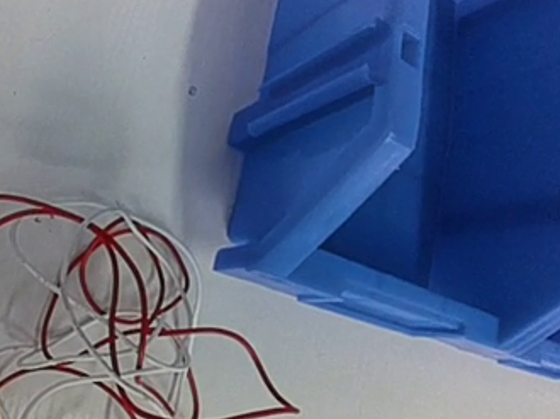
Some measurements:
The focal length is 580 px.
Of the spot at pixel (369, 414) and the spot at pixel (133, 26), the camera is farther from the spot at pixel (369, 414).
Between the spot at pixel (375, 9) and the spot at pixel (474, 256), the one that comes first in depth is the spot at pixel (375, 9).
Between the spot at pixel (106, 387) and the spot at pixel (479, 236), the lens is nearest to the spot at pixel (106, 387).
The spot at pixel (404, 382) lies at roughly 306 mm from the camera.
